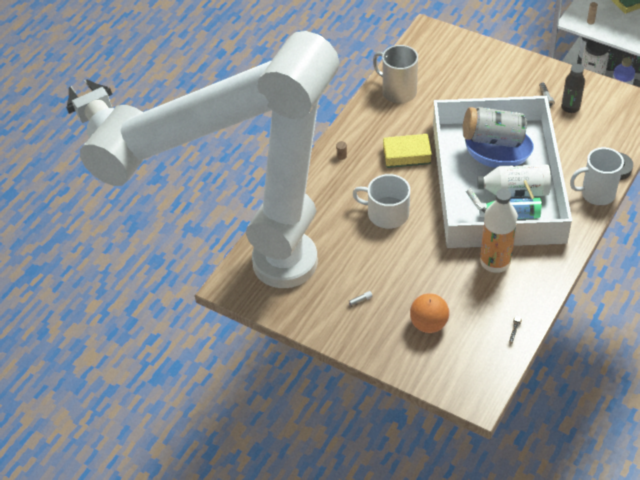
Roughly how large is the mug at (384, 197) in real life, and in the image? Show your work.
Real size ≈ 11.5 cm
Edges: (374, 179), (399, 225)
Size in the image = √((399 − 374)² + (225 − 179)²) = 52 px
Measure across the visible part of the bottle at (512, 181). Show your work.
Real size ≈ 15.8 cm
Edges: (477, 183), (550, 180)
Size in the image = √((550 − 477)² + (183 − 180)²) = 73 px
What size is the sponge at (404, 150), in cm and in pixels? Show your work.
Real size ≈ 10.3 cm
Edges: (384, 152), (429, 149)
Size in the image = √((429 − 384)² + (152 − 149)²) = 45 px
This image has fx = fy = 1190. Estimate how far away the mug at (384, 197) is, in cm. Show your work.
Depth = focal length × real size / size in the image = 1190 × 11.5 / 52 = 263.2 cm
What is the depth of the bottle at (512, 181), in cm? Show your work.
Depth = focal length × real size / size in the image = 1190 × 15.8 / 73 = 257.6 cm
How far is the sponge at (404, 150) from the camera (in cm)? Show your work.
Depth = focal length × real size / size in the image = 1190 × 10.3 / 45 = 272.4 cm
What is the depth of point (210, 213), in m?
3.71
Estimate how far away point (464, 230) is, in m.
2.51
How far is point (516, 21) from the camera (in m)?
4.24
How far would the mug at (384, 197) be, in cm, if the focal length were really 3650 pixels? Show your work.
Depth = focal length × real size / size in the image = 3650 × 11.5 / 52 = 807.2 cm
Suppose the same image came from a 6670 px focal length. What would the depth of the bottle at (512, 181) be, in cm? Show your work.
Depth = focal length × real size / size in the image = 6670 × 15.8 / 73 = 1443.6 cm
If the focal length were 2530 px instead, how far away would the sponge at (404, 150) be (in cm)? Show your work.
Depth = focal length × real size / size in the image = 2530 × 10.3 / 45 = 579.1 cm
